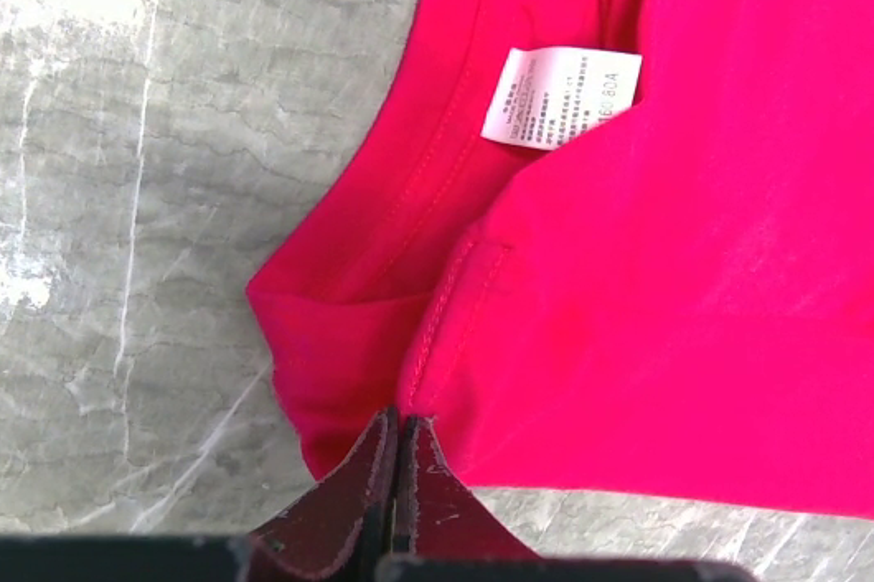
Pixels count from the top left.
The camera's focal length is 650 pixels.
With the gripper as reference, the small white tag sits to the right.
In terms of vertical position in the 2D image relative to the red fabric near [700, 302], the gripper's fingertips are further down.
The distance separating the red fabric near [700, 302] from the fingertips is 5 inches.
